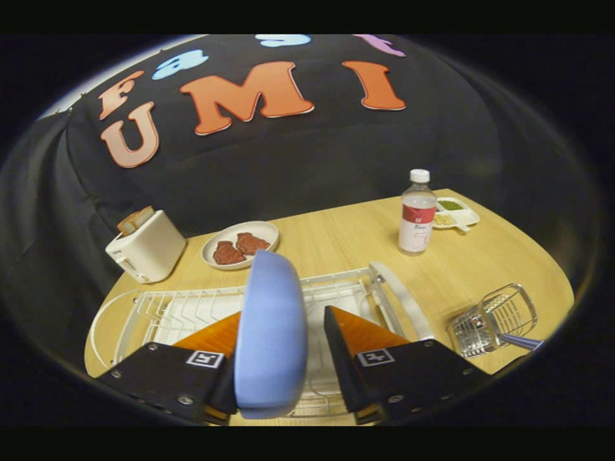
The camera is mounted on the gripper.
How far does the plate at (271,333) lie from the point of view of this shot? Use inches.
The plate at (271,333) sits about 3.7 in away.

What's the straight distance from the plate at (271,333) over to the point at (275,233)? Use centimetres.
Just about 39.3 cm.

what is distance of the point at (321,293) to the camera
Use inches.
12.3 in.

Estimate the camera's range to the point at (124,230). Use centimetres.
Maybe 37.0 cm.

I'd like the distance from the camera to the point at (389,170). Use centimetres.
Looks like 60.5 cm.

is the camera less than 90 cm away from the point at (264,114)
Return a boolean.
true

